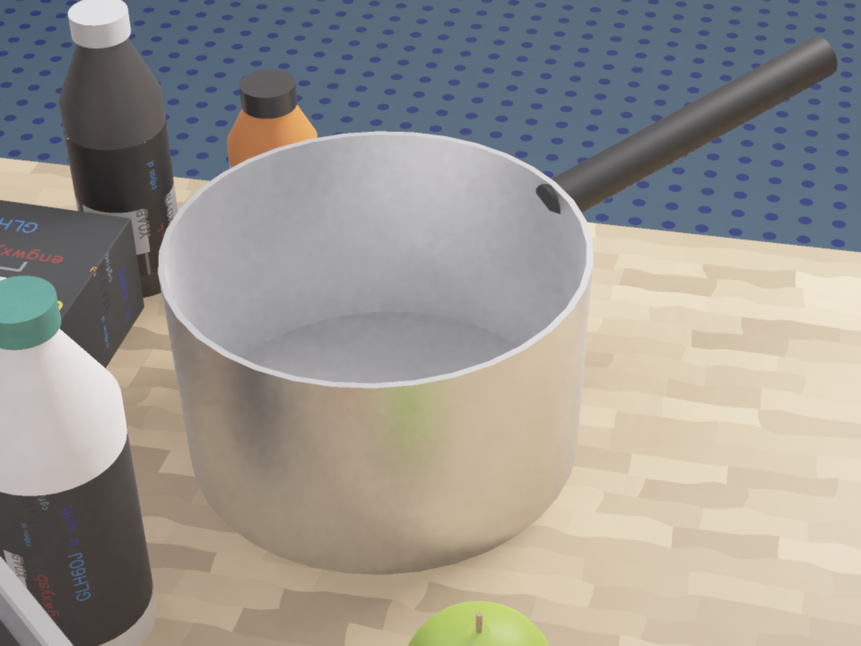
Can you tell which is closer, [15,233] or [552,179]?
[552,179]

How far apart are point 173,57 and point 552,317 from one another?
162.9cm

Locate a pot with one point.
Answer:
(404,305)

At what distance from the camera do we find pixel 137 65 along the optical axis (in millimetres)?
884

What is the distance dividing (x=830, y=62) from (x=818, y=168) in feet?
4.312

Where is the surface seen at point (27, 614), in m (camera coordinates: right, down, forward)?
(-0.115, 0.083, 0.489)

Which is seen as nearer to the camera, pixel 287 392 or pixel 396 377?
pixel 287 392

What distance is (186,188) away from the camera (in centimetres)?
103.6

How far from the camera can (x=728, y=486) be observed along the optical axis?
0.827 meters

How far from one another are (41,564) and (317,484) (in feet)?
0.409

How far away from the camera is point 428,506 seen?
0.760 m

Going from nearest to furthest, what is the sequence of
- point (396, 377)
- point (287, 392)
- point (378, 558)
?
point (287, 392)
point (378, 558)
point (396, 377)

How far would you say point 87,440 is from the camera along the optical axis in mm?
671

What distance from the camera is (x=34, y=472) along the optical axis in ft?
2.190

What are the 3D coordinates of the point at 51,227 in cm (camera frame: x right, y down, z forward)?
(-19.9, -5.0, 90.0)

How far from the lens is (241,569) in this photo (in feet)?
2.588

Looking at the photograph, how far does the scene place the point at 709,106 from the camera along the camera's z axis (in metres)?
0.852

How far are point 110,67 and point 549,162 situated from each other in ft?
4.390
